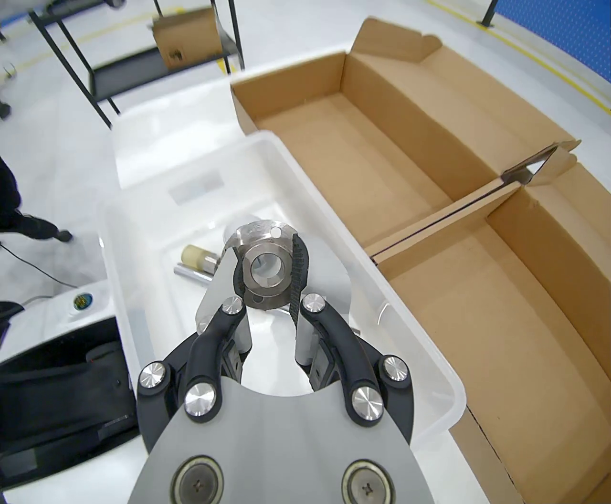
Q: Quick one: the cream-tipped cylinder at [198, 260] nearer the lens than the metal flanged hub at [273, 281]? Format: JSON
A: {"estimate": false}
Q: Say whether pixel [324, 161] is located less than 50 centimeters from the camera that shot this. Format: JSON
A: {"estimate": true}
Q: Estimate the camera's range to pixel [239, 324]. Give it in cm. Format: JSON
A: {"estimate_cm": 8.3}
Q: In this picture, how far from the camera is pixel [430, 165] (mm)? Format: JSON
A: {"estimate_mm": 340}
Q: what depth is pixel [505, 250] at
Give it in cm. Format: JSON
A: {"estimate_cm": 29.8}
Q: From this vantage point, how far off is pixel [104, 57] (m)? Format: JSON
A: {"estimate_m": 1.763}
